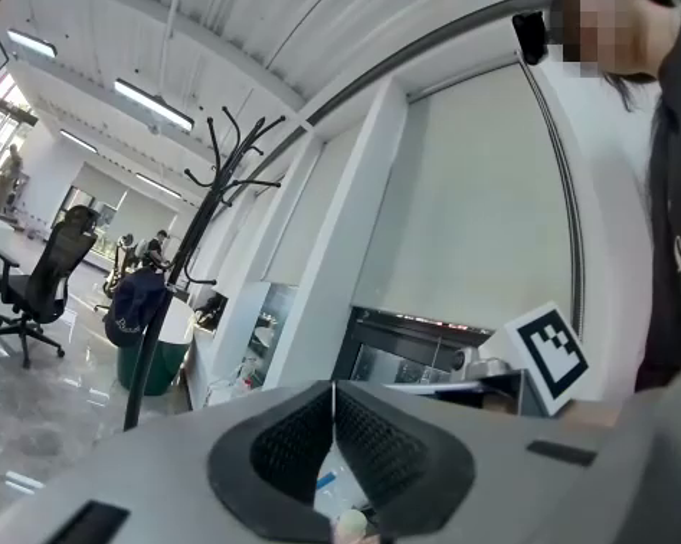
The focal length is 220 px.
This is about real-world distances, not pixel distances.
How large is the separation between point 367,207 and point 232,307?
3.839 feet

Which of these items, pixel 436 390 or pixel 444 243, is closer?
pixel 436 390

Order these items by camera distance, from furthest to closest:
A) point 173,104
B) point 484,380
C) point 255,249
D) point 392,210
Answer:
point 173,104, point 255,249, point 392,210, point 484,380

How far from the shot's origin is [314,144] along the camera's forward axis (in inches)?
73.77

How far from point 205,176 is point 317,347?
14.887 feet

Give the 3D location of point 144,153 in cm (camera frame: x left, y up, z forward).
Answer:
(412.4, 254.1, 327.1)

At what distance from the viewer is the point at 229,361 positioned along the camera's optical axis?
1.412m

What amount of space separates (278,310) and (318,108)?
1911mm

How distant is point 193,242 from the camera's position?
26.27 inches

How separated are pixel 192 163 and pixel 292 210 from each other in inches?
130.96

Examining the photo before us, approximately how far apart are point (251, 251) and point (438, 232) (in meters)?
1.374

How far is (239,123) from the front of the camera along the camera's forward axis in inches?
89.92

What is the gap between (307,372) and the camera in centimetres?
80.0

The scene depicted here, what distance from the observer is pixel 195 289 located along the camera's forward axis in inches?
112.63

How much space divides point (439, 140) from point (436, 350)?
38.55 inches

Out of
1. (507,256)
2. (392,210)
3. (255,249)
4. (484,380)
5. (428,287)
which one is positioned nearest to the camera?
(484,380)

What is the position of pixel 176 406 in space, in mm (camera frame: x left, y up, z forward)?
(1303, -1089, 1313)

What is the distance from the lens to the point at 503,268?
57.1cm

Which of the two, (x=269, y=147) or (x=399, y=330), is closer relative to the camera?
(x=399, y=330)

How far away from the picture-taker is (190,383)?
4.996 ft

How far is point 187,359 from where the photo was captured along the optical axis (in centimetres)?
189.2

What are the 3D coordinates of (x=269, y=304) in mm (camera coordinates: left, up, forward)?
(672, -312, 1999)
